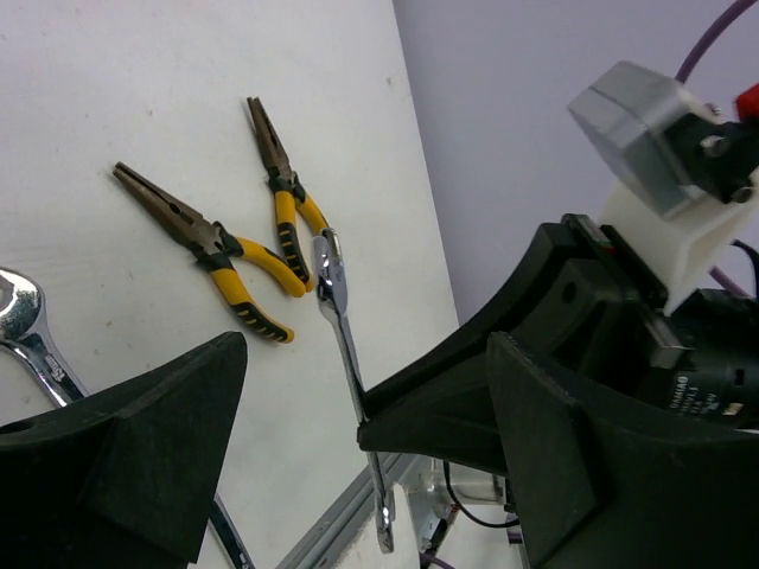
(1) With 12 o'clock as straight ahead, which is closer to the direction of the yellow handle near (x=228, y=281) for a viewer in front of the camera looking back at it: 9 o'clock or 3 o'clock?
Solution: 3 o'clock
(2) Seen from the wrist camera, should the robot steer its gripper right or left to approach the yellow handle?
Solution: left
